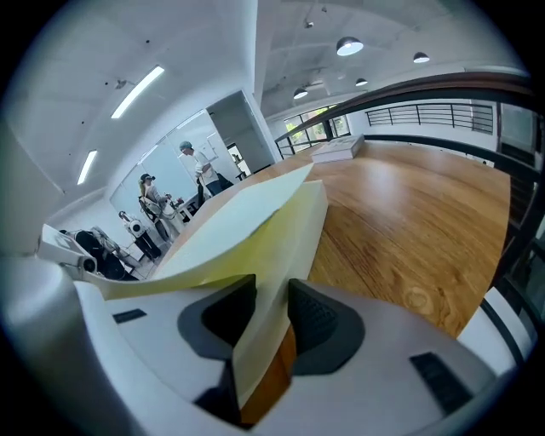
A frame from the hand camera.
**Question:** Estimate the camera's range to the point at (352, 268). Give it in cm. Leave out the unit.
**Answer:** 12.3

**Question:** Identify the one closer to the camera: the point at (305, 236) or the point at (272, 168).
**Answer:** point at (305, 236)

**Question:** Guess how far the point at (333, 136) is from the lens. Give it in cm. Leave out the unit.
**Answer:** 91.5

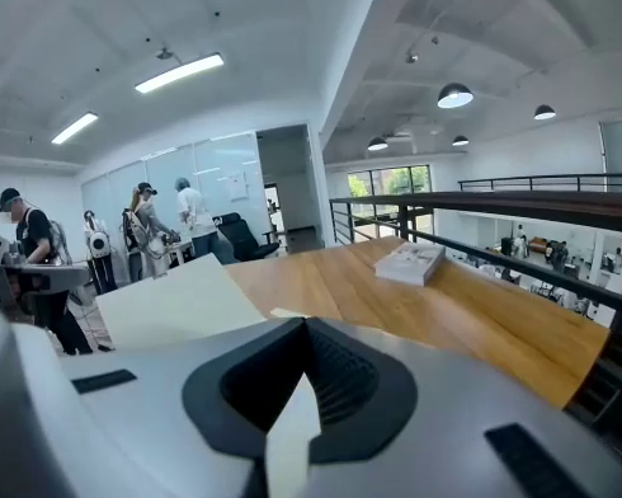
**Question:** Estimate the camera's range to the point at (187, 244). Give it in cm. Leave out the unit.
**Answer:** 222.4

**Question:** Identify the one closer to the camera: the point at (251, 153) or the pale sheet ahead near (173, 299).
**Answer:** pale sheet ahead near (173, 299)

**Question:** Guess how far the point at (334, 97) is from the lens. Give it in cm. Leave out the unit.
**Answer:** 165.7

